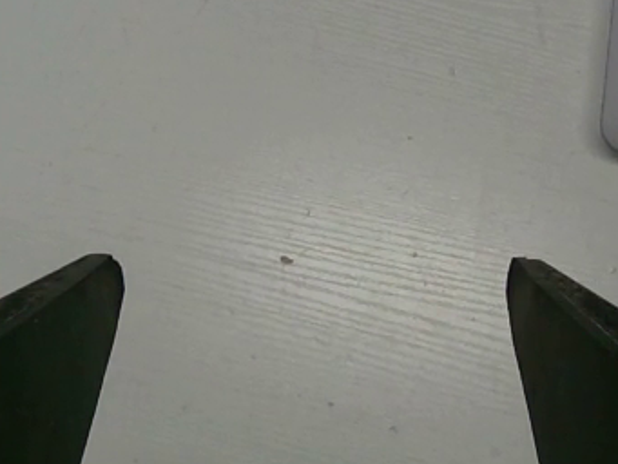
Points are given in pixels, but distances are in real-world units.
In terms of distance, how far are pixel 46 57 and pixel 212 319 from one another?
0.603ft

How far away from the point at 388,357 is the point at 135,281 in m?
0.141

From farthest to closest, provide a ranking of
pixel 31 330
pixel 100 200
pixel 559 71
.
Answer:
1. pixel 559 71
2. pixel 100 200
3. pixel 31 330

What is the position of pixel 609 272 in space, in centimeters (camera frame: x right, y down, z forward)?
(17.1, 2.3, 39.8)

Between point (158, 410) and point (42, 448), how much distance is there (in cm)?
26.1

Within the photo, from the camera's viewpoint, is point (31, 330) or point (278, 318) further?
point (278, 318)

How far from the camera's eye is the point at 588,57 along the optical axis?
432 mm

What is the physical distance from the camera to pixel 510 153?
1.357 feet

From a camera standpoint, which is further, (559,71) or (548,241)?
(559,71)

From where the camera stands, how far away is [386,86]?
42.1 centimetres

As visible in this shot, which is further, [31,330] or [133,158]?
[133,158]

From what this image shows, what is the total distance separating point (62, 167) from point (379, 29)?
0.203 meters

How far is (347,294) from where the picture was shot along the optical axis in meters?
0.389

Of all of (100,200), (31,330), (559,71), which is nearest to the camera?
(31,330)

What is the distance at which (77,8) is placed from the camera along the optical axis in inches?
16.71

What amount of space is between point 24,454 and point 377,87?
0.342m

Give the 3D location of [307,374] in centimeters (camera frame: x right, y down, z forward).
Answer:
(-0.1, 7.4, 37.8)

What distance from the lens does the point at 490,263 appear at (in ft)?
1.301

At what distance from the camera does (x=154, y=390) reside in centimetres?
37.3

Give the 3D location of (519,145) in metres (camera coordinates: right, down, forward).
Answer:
(0.125, -0.051, 0.415)

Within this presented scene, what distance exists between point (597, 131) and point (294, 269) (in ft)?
0.659

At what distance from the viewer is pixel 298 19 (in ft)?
1.408

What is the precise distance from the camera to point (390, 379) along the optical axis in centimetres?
37.9
